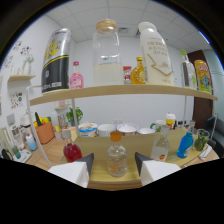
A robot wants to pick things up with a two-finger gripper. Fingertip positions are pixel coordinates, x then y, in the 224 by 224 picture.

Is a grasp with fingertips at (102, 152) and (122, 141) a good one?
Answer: Yes

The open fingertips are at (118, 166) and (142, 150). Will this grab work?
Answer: No

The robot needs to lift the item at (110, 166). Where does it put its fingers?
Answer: [[102, 151], [130, 149]]

